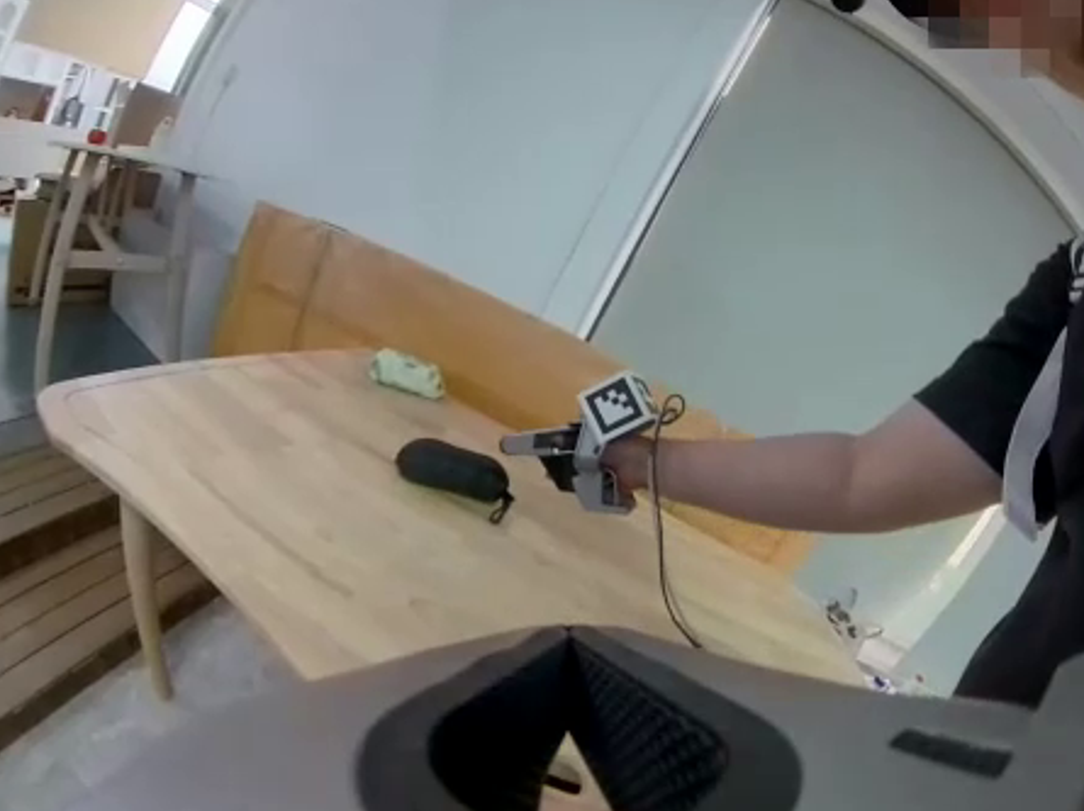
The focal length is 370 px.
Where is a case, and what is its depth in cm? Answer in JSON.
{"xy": [454, 468], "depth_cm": 49.7}
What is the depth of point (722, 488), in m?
0.38
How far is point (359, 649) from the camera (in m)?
0.26
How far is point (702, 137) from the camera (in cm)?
84.6
